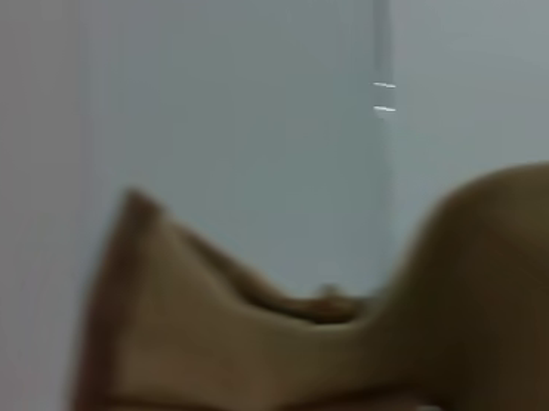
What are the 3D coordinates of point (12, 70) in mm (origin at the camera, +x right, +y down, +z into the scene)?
(-172, -89, 591)

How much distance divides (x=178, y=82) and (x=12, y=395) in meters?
0.274

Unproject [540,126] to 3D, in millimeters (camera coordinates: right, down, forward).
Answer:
(252, -75, 862)

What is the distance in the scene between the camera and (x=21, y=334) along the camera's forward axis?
1.998ft

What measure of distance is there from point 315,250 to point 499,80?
0.245 meters

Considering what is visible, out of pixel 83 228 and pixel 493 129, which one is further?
pixel 493 129

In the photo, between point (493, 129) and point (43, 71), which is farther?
point (493, 129)

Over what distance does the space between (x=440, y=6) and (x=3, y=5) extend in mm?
487

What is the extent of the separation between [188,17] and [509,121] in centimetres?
33.8

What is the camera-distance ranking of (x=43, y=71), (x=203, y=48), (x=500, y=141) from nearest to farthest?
(x=43, y=71), (x=203, y=48), (x=500, y=141)

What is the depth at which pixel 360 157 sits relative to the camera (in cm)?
94.1

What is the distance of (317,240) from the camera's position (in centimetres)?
89.0

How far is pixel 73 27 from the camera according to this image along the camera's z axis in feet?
2.083

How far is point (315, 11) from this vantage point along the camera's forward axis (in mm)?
895

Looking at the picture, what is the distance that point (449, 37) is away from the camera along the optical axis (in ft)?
3.003

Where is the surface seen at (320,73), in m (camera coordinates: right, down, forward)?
(0.046, -0.132, 0.898)

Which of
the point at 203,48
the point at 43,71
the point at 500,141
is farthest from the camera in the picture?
the point at 500,141

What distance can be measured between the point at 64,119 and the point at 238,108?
203 mm

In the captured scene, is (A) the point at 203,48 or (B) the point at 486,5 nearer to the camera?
(A) the point at 203,48

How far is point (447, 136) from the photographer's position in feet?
2.995

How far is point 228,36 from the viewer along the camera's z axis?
2.569ft

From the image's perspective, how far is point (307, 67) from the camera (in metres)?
0.880

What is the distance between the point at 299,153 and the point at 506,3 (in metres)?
0.249
